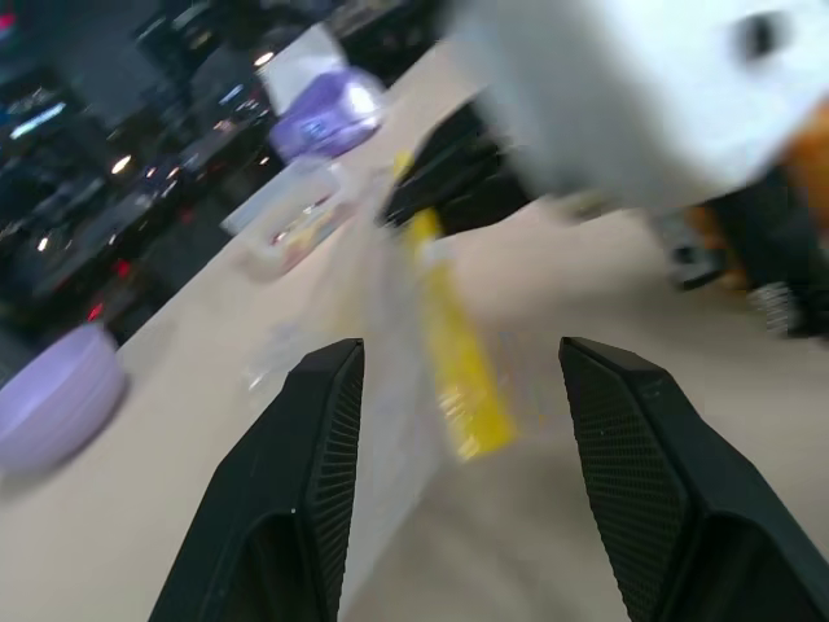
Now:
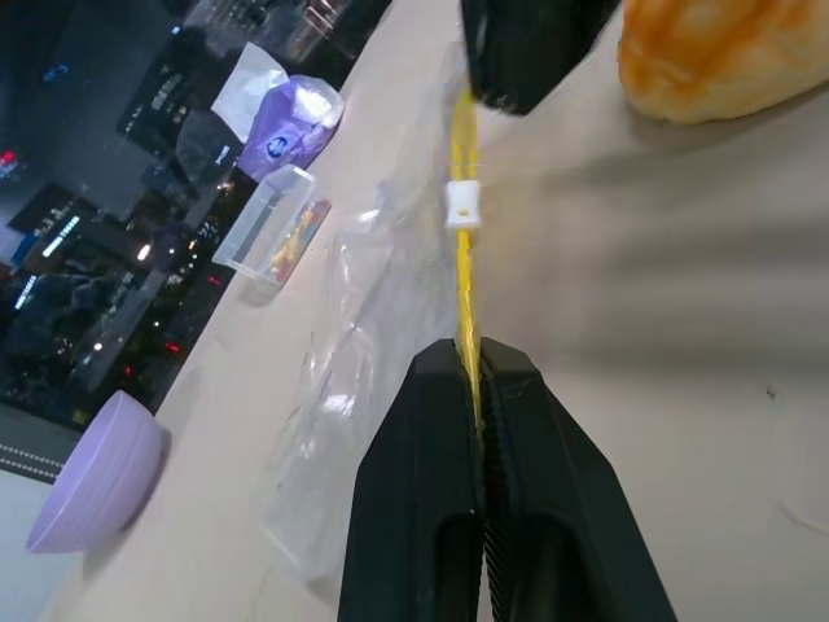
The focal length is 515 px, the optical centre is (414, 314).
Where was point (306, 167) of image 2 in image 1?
[335, 158]
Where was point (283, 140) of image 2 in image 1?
[320, 125]
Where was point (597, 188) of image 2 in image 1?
[635, 321]
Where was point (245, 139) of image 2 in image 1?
[283, 110]
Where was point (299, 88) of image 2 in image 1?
[351, 82]
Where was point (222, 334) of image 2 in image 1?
[206, 294]
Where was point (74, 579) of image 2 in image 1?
out of view
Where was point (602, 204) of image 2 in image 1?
[637, 338]
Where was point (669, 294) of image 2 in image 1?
hidden
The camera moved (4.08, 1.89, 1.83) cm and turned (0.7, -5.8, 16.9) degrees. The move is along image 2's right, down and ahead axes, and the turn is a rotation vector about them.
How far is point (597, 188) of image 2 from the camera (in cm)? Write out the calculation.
Same point in image 1: (635, 321)
Lens distortion: small
With the camera's turn undone = (635, 321) rotated by (-0.7, 5.8, -16.9) degrees = (692, 252)
Shift in x = 692 - 597 = 95 px
Pixels from centre = 692 - 414 = 278 px
Depth = (focal length * move right - pixels from centre * move ahead) / shift = (515 * 4.08 - 278 * 1.83) / 95 = (2101.2 - 508.74) / 95 = 1592.46 / 95 = 16.8 cm
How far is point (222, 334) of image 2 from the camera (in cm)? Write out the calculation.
Same point in image 1: (206, 294)
Lens distortion: small
With the camera's turn undone = (206, 294) rotated by (-0.7, 5.8, -16.9) degrees = (268, 353)
Shift in x = 268 - 222 = 46 px
Pixels from centre = 268 - 414 = -146 px
Depth = (focal length * move right - pixels from centre * move ahead) / shift = (515 * 4.08 - (-146) * 1.83) / 46 = (2101.2 - (-267.18)) / 46 = 2368.38 / 46 = 51.5 cm
